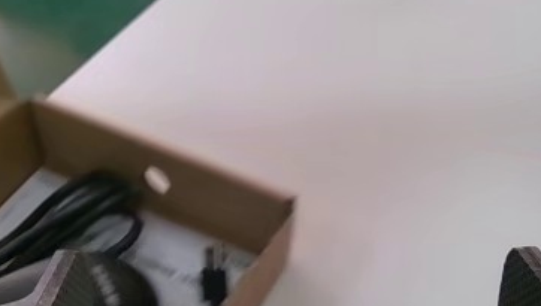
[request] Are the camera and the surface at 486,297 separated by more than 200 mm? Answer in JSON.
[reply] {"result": true}
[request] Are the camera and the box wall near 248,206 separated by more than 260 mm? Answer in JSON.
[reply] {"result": true}
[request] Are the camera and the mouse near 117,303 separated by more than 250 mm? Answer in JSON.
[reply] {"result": true}
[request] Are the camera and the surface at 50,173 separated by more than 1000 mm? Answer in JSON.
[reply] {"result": false}
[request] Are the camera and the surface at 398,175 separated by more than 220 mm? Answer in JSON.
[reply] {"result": true}
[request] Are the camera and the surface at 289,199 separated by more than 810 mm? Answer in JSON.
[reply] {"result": false}
